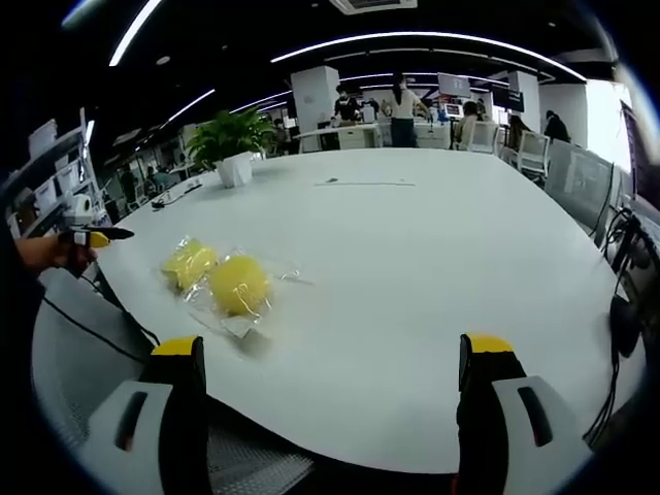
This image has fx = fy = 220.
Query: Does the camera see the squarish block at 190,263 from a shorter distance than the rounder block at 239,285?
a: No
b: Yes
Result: a: No
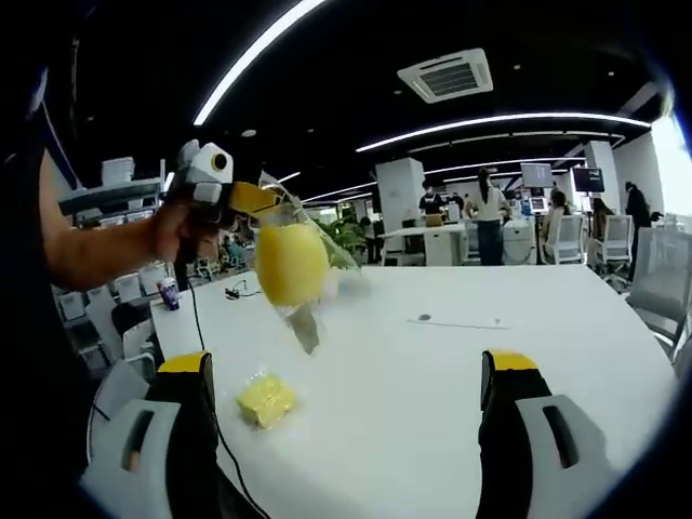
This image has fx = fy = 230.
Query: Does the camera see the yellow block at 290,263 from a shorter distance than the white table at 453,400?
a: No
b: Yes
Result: b: Yes
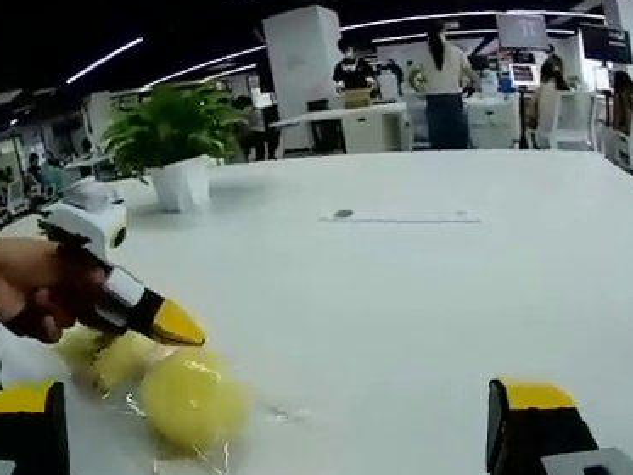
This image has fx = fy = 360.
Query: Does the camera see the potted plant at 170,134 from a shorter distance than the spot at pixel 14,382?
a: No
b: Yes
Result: a: No
